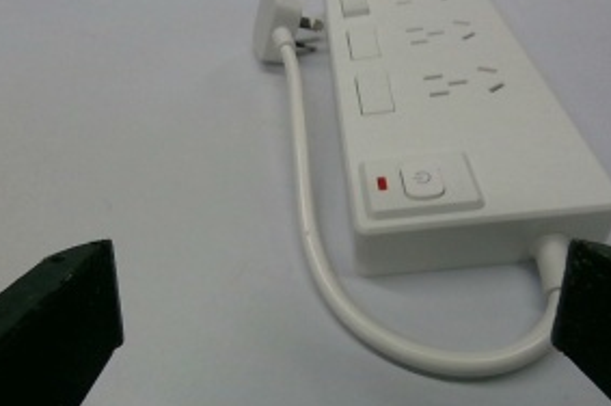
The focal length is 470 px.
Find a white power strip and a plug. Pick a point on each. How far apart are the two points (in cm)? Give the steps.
White power strip: at (476, 176), depth ≈ 16.5 cm
Plug: at (279, 14), depth ≈ 25.3 cm
Difference in the image plane ≈ 12.0 cm
Depth difference = 25.3 - 16.5 = 8.8 cm
Straight-line distance = sqrt(difference in the image plane^2 + depth difference^2) = sqrt(12.0^2 + 8.8^2) = 14.9 cm
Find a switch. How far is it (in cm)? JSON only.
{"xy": [355, 7], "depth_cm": 25.6}
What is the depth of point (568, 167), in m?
0.16
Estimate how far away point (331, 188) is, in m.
0.20
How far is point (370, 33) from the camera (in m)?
0.24
